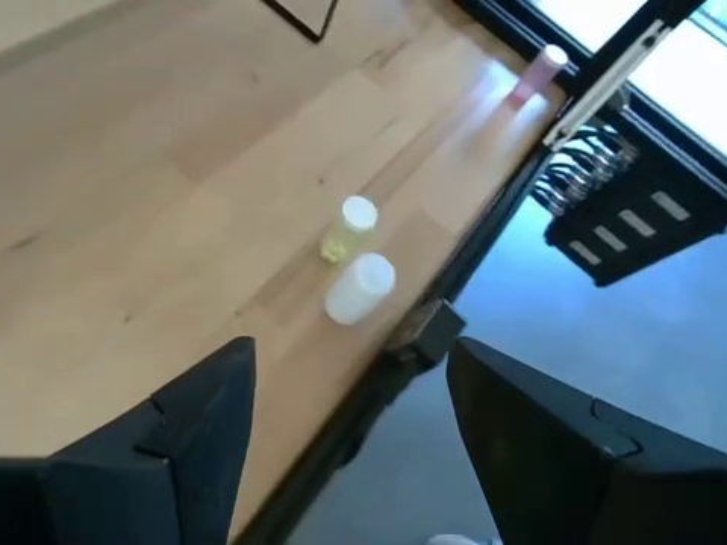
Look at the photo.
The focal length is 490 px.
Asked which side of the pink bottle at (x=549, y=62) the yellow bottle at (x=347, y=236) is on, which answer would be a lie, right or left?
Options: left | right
right
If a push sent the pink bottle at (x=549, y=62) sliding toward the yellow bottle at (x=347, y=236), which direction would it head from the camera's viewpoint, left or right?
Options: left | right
left
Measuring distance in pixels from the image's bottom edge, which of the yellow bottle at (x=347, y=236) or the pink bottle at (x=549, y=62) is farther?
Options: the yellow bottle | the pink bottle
the pink bottle
